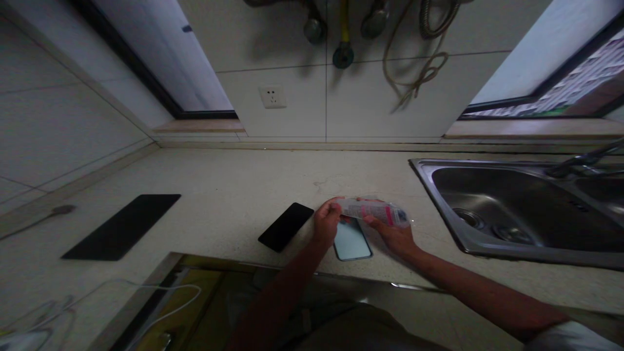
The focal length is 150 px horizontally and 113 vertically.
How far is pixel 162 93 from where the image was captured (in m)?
0.77

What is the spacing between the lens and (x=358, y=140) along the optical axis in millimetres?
641

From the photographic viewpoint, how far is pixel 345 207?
0.32m

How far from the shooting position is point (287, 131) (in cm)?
65.5

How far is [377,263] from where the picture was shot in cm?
32.4

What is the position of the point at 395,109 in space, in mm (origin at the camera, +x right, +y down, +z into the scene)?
(298, -304, 524)

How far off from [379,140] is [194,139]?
0.89 m

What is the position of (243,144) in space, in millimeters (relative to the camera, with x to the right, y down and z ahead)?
(-320, -209, 742)

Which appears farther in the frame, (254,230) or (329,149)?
(329,149)

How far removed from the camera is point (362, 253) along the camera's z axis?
335 millimetres

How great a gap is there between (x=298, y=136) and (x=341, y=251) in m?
0.58

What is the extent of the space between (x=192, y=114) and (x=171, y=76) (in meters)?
0.23

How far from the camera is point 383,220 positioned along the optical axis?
282 mm

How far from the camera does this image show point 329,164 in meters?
0.61

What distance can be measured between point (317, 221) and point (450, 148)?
2.218 ft

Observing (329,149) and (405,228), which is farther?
(329,149)

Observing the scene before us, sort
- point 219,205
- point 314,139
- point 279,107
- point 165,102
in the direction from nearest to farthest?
point 219,205 < point 279,107 < point 314,139 < point 165,102

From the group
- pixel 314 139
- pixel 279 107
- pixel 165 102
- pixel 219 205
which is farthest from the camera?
pixel 165 102

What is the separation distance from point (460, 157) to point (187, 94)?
1390 millimetres

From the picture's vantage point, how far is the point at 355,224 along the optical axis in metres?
0.39

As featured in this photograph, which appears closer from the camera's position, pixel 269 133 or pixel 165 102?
pixel 269 133

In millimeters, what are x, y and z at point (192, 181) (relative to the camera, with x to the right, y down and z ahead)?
(-458, 26, 596)

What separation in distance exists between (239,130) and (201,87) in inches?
18.65
